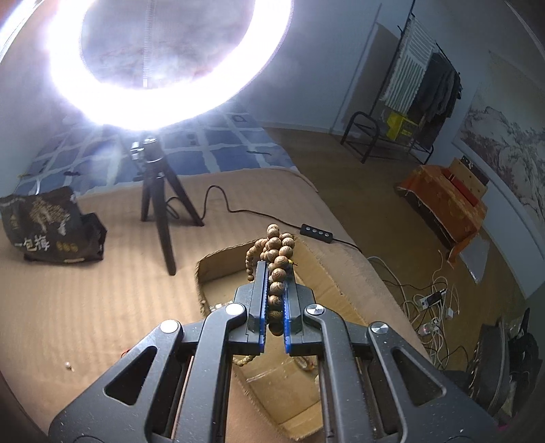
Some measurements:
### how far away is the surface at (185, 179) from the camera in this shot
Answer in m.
Its depth is about 0.457 m.

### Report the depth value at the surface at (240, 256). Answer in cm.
I'd estimate 30.4 cm.

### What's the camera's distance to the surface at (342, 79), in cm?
156.0 cm or so.

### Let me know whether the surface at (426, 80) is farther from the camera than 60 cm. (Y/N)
Y

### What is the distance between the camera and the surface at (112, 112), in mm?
157 mm from the camera.

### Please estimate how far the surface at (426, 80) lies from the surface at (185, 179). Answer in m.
Approximately 2.251 m.

